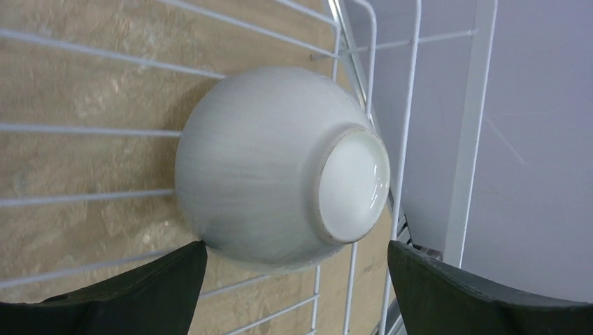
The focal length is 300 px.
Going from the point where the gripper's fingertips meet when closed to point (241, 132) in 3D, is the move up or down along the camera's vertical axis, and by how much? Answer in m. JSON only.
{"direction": "up", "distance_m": 0.052}

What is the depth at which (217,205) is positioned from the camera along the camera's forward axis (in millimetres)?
127

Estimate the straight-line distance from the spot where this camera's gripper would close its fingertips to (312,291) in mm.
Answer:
142

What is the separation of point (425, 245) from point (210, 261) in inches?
12.87

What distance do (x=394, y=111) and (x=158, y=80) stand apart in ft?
0.774

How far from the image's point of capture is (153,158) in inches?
6.60

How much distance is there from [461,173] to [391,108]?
0.537 ft

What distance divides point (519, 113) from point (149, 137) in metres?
0.275

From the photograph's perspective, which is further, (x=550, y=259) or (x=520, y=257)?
(x=520, y=257)

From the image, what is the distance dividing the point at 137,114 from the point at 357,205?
123 millimetres

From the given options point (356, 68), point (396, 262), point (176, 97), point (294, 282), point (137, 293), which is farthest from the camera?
point (356, 68)

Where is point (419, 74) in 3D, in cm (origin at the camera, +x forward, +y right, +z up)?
(28.0, 10.9, 9.0)

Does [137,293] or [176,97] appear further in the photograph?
[176,97]

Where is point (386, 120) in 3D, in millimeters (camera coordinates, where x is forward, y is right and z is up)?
(333, 93, 56)

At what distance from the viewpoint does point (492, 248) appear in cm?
35.1

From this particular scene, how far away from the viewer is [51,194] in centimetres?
13.9

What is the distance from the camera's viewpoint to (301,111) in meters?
0.126

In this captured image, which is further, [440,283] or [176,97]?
[176,97]

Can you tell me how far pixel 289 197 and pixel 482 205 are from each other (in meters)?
0.286

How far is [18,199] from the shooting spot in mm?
132

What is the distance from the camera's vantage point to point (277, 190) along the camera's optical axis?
120mm

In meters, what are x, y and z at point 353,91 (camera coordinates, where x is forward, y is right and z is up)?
(0.282, 0.048, 0.075)

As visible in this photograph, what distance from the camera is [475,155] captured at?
166 millimetres

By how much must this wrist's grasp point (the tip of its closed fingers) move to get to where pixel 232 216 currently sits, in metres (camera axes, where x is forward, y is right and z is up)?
(-0.021, -0.026, 0.017)

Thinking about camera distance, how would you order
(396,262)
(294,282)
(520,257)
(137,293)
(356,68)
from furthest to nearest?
(520,257) → (356,68) → (294,282) → (396,262) → (137,293)

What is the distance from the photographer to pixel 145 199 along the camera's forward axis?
0.167 metres

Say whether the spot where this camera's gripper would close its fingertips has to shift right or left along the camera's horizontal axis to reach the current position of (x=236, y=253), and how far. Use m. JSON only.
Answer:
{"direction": "left", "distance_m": 0.026}
